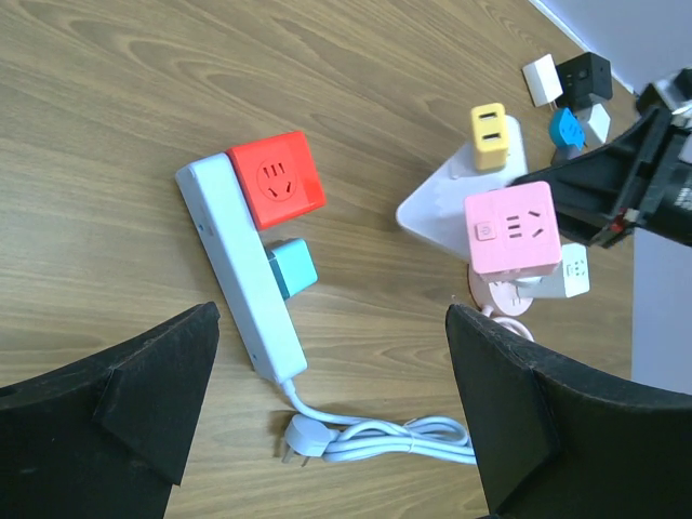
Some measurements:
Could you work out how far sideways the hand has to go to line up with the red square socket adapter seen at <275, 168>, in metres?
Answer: 0.045 metres left
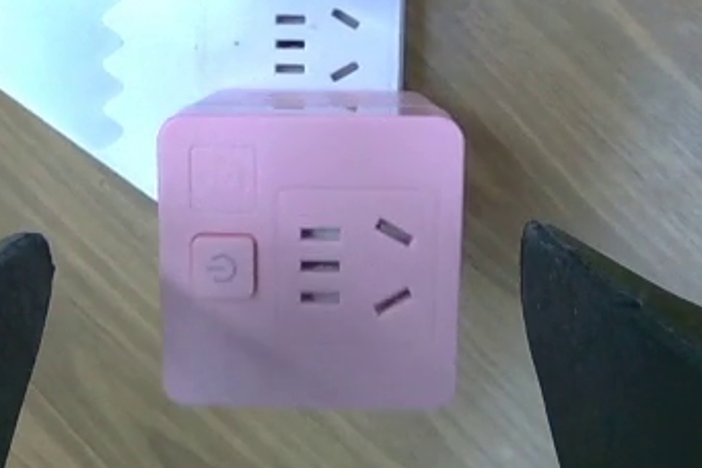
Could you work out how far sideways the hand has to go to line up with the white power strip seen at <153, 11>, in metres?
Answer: 0.035 metres left
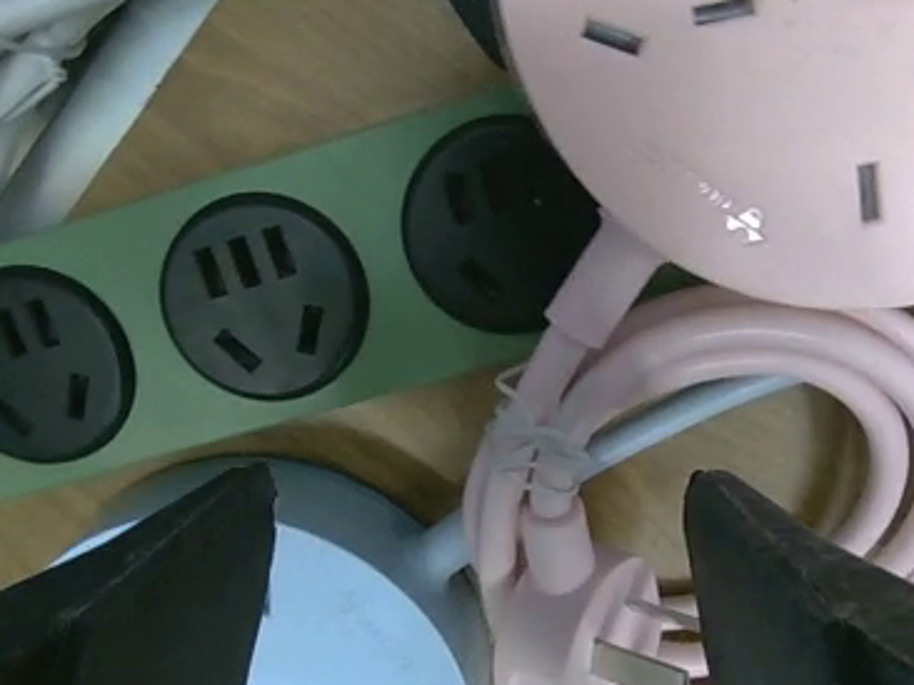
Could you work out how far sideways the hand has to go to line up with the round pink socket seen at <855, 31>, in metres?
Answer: 0.048 metres right
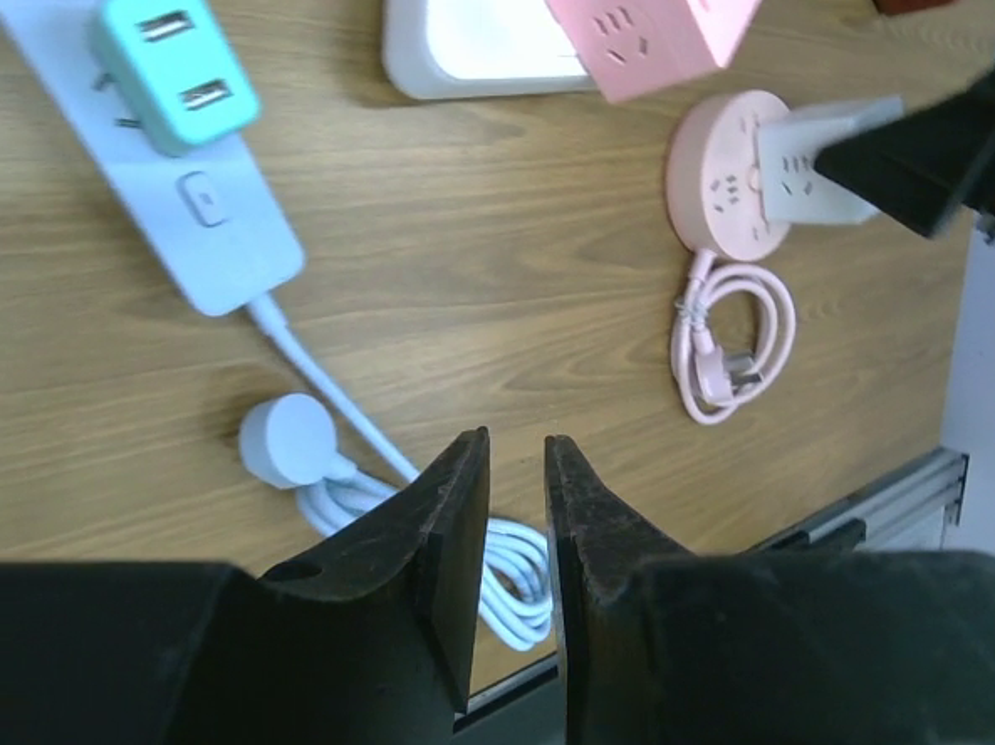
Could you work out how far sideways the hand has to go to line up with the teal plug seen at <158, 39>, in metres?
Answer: 0.094 metres left
